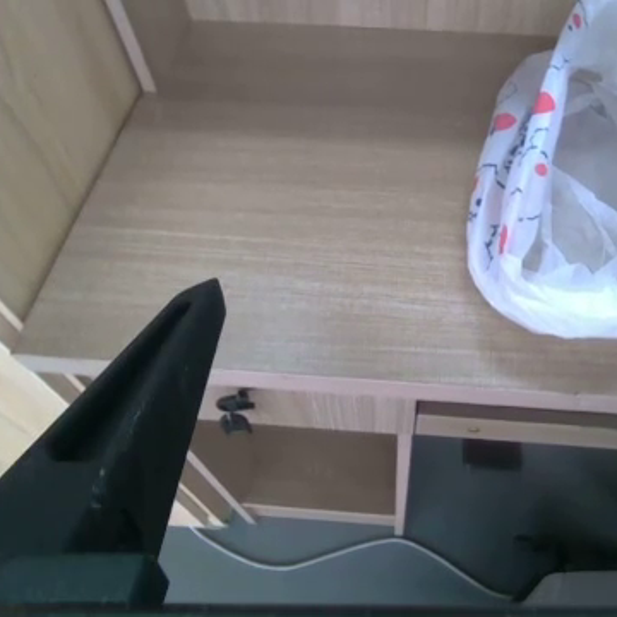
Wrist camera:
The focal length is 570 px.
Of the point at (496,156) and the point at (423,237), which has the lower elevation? the point at (423,237)
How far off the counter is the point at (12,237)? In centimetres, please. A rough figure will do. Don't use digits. four centimetres
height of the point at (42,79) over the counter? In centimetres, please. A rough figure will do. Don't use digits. ten centimetres
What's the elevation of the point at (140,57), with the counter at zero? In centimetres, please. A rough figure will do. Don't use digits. four centimetres
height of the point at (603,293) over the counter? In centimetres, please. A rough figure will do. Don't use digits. seven centimetres
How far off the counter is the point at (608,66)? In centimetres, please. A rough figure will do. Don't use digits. five centimetres
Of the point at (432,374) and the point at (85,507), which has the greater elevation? the point at (85,507)
